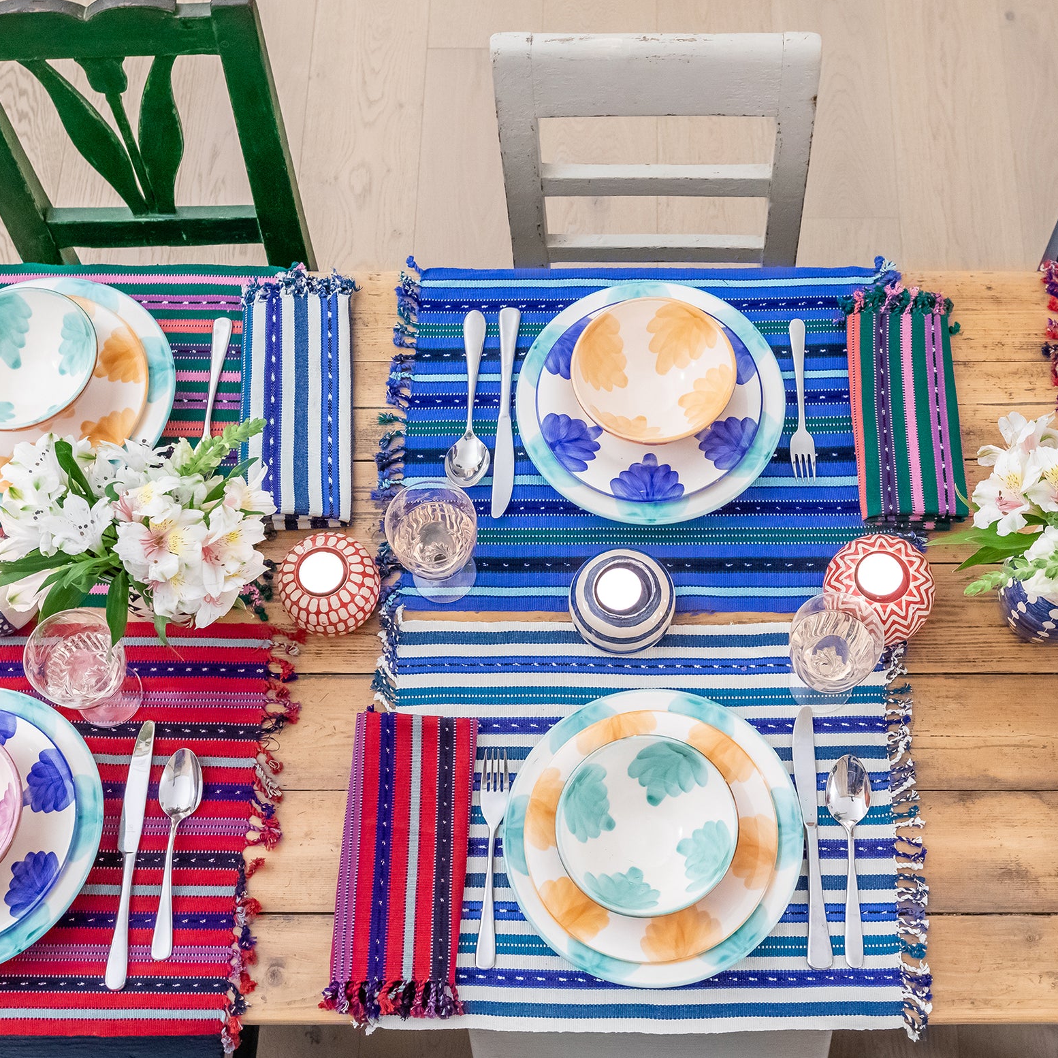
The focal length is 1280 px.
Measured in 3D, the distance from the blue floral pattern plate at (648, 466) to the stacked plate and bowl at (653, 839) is 0.36 meters.
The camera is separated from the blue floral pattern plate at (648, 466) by 1.26 meters.
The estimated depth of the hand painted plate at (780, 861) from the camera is 1.14 meters.
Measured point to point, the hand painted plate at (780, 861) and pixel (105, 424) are 0.79 meters apart.
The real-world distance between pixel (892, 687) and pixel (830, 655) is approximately 0.07 meters.
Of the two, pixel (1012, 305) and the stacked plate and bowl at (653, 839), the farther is pixel (1012, 305).
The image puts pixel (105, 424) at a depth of 1.28 meters.
